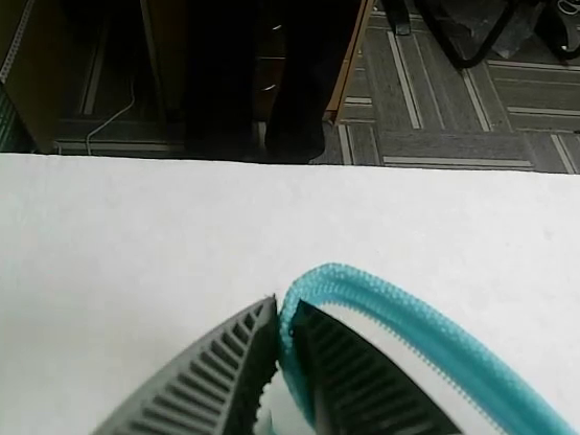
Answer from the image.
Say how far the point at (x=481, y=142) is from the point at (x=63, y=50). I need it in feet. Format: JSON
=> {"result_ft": 4}
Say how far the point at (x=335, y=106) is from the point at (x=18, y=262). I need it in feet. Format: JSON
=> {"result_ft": 4}
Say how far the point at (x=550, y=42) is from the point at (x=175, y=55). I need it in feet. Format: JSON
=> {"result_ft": 5}
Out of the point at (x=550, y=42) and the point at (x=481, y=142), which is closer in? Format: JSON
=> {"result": "point at (x=481, y=142)"}
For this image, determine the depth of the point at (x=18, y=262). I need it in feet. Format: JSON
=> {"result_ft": 1}
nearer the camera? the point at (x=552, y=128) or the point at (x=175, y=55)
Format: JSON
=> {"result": "point at (x=175, y=55)"}
